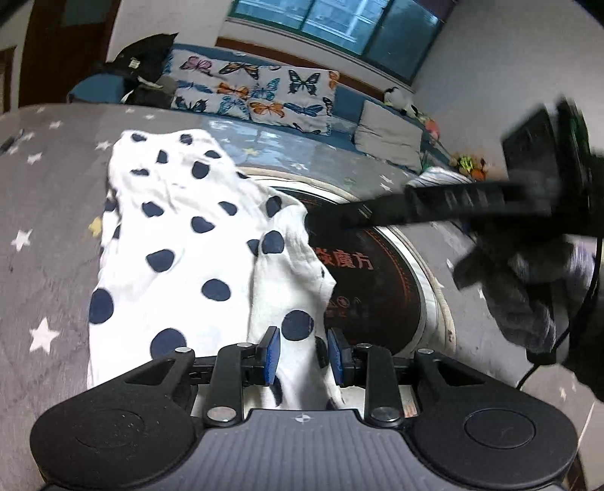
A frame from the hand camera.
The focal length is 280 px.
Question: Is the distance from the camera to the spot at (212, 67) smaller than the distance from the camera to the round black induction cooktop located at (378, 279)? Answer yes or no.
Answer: No

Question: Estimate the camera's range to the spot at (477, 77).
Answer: Roughly 176.1 cm

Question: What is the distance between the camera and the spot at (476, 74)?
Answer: Roughly 175.8 cm

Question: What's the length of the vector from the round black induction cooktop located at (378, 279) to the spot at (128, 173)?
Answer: Roughly 26.3 cm

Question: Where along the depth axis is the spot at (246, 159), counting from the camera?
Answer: Roughly 35.5 cm

